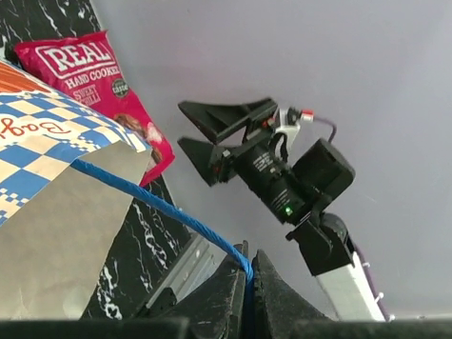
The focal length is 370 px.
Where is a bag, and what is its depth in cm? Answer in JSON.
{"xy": [80, 66], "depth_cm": 53.9}
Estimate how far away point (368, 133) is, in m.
0.673
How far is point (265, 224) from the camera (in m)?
0.826
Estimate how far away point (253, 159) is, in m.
0.502
